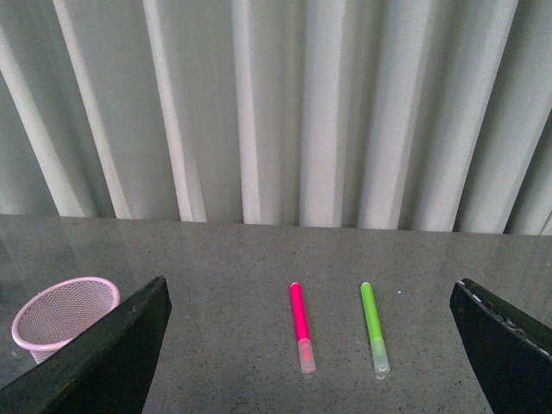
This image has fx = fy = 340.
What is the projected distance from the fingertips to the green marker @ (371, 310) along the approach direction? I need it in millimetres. 241
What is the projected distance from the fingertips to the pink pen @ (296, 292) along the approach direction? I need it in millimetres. 277
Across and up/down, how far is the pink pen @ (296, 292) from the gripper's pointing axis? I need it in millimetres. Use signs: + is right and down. [+18, +264]
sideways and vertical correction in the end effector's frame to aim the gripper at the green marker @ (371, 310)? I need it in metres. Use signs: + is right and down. [+0.113, +0.261]
